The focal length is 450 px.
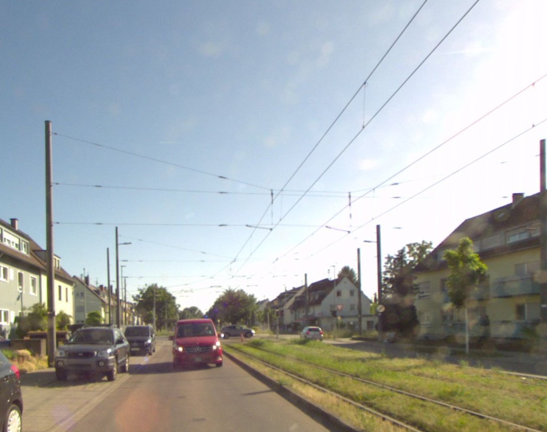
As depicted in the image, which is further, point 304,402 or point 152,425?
point 304,402

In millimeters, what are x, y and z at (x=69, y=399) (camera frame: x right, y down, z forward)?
(-4794, 4179, 9232)

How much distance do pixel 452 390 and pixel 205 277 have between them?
27.2 m

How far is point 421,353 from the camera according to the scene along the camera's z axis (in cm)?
2819

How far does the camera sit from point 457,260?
2527 cm

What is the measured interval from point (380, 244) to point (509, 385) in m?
28.6

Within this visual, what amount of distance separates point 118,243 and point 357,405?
3091 cm

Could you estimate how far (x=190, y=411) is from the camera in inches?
335

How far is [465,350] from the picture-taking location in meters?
29.1

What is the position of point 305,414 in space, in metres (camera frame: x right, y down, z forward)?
(0.60, 3.56, 7.86)

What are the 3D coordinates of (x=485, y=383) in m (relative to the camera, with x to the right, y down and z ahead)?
(5.68, 4.61, 12.82)

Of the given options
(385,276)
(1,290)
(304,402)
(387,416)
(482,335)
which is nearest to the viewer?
(387,416)

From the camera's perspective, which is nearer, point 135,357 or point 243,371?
point 243,371

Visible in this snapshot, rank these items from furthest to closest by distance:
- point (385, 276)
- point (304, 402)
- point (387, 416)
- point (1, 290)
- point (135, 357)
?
point (385, 276) → point (1, 290) → point (135, 357) → point (304, 402) → point (387, 416)

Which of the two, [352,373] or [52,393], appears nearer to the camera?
[52,393]

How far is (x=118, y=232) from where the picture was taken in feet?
118

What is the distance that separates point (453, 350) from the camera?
30234 mm

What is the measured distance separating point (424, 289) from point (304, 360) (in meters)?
29.7

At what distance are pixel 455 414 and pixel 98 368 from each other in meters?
8.79

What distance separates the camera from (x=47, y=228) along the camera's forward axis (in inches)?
666

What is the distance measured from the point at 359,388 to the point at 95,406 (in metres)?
6.70

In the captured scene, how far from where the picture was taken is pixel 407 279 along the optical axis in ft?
141

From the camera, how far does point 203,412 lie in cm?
809
